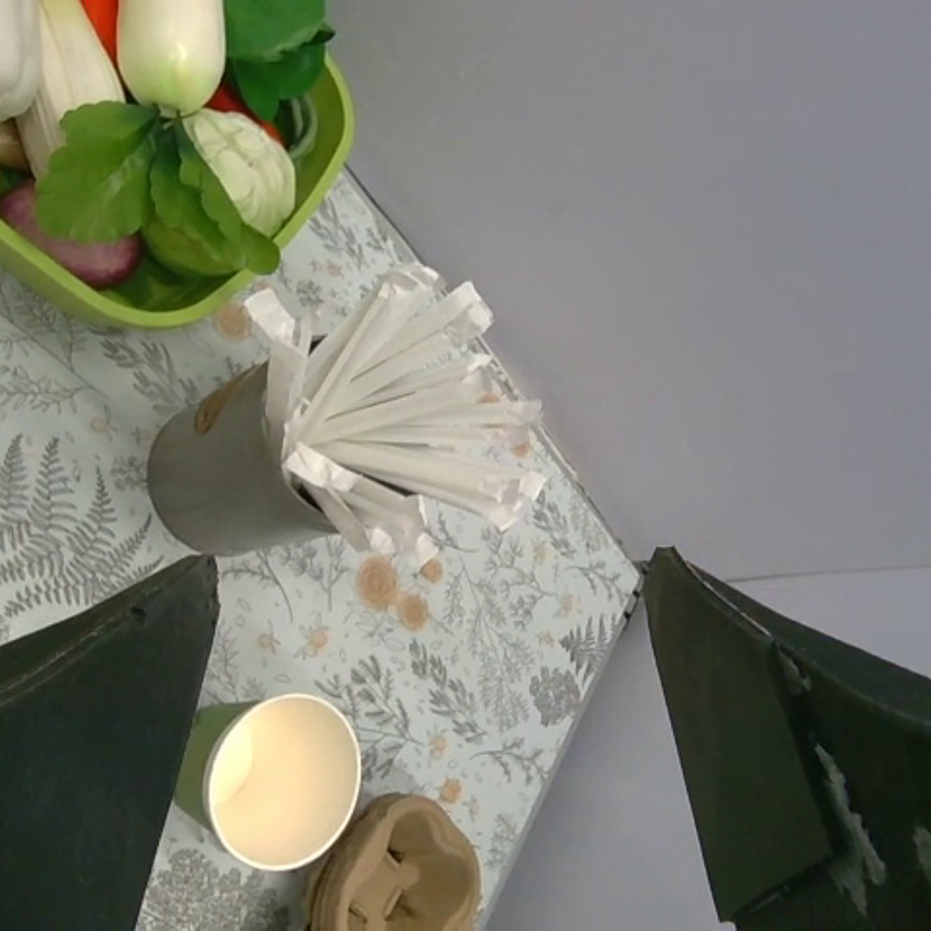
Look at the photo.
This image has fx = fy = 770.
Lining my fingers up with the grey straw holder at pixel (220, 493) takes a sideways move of 12.1 cm to the left.
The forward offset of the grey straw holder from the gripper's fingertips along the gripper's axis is 18.1 cm.
